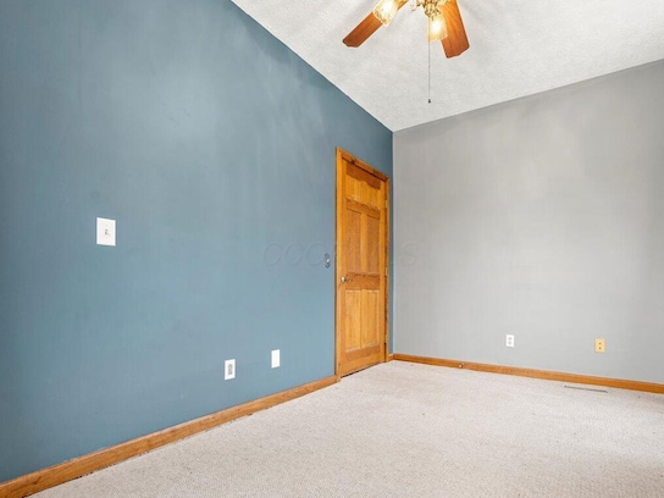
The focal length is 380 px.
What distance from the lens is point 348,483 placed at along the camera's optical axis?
1.53 meters

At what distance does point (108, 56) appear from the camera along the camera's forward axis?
177 centimetres

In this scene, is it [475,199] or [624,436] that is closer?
[624,436]

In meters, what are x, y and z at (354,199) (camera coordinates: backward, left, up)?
(-3.57, -0.21, 0.47)

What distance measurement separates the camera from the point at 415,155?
161 inches

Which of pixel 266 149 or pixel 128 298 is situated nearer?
pixel 128 298

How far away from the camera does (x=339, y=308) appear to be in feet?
10.7

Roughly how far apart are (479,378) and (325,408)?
1519mm

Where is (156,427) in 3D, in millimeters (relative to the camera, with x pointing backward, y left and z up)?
(-1892, 873, -892)

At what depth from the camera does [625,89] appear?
9.96 feet

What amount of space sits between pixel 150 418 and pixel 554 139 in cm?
367

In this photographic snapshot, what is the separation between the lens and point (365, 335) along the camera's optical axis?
12.0 ft

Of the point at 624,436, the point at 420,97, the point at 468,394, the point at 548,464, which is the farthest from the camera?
the point at 420,97

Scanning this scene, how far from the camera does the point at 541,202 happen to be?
132 inches

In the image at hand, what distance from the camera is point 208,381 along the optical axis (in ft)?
7.02

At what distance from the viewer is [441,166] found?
3908mm

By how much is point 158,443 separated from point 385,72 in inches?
117

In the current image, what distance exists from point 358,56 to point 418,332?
104 inches

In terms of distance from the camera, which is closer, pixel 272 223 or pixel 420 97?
pixel 272 223

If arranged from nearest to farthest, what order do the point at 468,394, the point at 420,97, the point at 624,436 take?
the point at 624,436 → the point at 468,394 → the point at 420,97

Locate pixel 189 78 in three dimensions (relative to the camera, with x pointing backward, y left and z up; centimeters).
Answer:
(-213, 79, 95)

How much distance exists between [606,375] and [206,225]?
326 cm

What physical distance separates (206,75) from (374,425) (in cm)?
225
